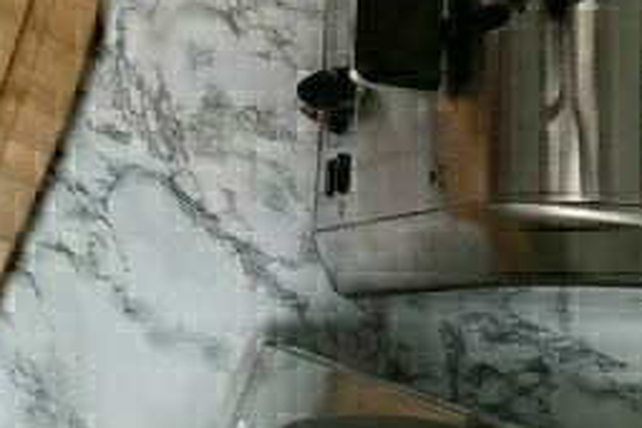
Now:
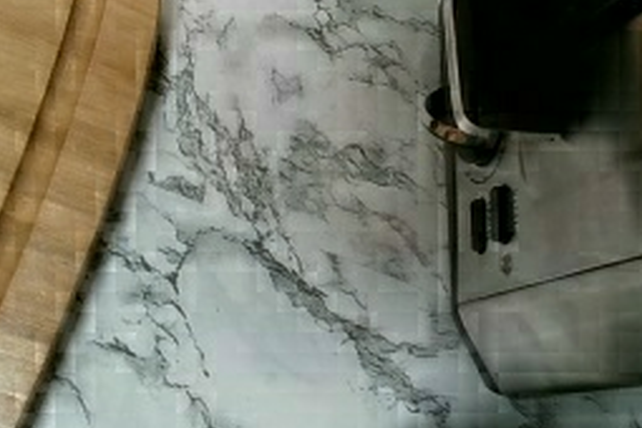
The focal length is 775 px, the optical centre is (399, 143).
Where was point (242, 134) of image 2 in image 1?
[162, 94]
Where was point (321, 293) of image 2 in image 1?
[216, 217]
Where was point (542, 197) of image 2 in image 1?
[368, 164]
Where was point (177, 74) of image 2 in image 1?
[112, 43]
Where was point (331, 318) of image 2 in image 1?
[223, 236]
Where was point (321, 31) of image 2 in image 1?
[230, 13]
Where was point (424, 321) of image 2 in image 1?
[295, 241]
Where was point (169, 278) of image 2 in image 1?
[101, 200]
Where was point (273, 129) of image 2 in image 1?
[187, 91]
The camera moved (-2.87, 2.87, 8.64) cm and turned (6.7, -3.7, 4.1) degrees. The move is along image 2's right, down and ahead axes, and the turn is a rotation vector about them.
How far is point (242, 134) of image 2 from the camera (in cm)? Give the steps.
Match in image 1: (162, 94)
Lens distortion: small
With the camera's turn undone = (162, 94) rotated by (-6.7, 3.7, -4.1) degrees = (216, 200)
Shift in y = 200 - 134 = 66 px
Pixels from centre = 200 - 143 = 57 px
Depth = (focal length * move down - pixels from centre * move ahead) / shift = (775 * 2.87 - 57 * 8.64) / 66 = (2224.25 - 492.48) / 66 = 1731.77 / 66 = 26.2 cm
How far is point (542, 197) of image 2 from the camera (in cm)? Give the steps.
Match in image 1: (368, 164)
Lens distortion: small
With the camera's turn undone = (368, 164) rotated by (-6.7, 3.7, -4.1) degrees = (423, 256)
Shift in x = 423 - 542 = -119 px
Pixels from centre = 423 - 399 = 24 px
Depth = (focal length * move right - pixels from centre * move ahead) / shift = (775 * (-2.87) - 24 * 8.64) / (-119) = (-2224.25 - 207.36) / (-119) = -2431.61 / (-119) = 20.4 cm
